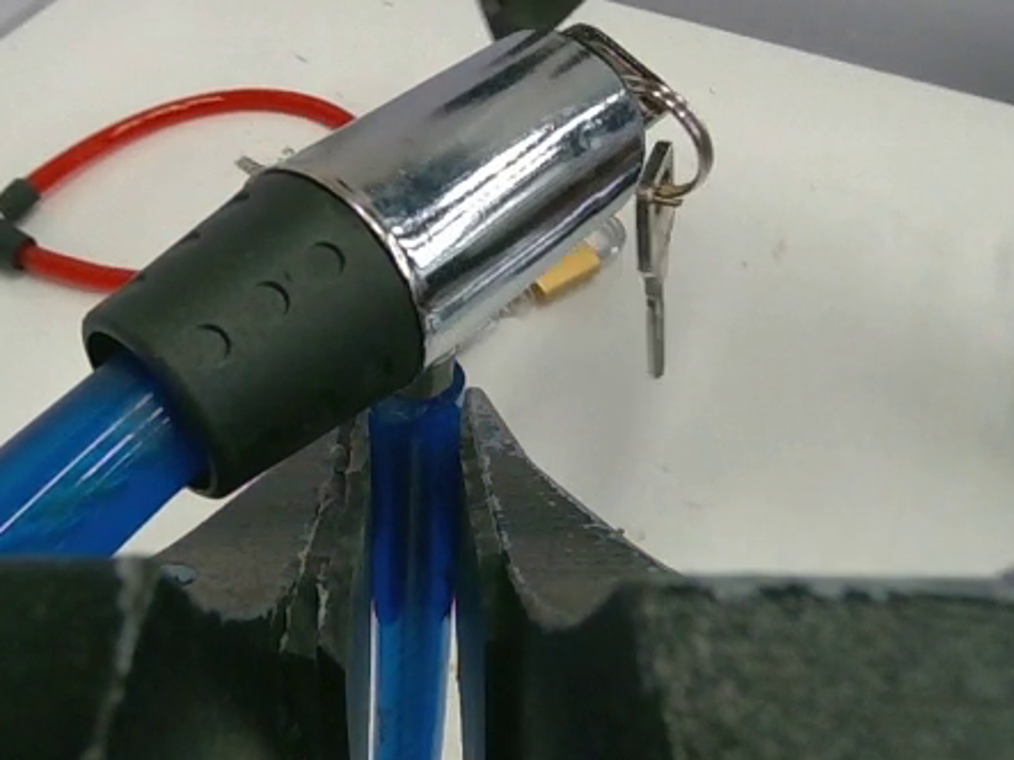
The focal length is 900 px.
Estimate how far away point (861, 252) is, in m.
0.491
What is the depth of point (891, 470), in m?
0.404
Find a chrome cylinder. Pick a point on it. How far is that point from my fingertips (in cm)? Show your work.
Where the fingertips would meet: at (418, 411), depth ≈ 14.9 cm
Chrome cylinder: at (486, 172), depth ≈ 8.7 cm
Forward = object depth - fingertip depth = 8.7 - 14.9 = -6.2 cm
Right of the fingertips ≈ 0.7 cm
Down from the fingertips ≈ -3.1 cm
Distance = √(forward² + right² + down²) = √((-6.2)² + 0.7² + (-3.1)²) = 7.0 cm
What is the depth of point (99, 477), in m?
0.068
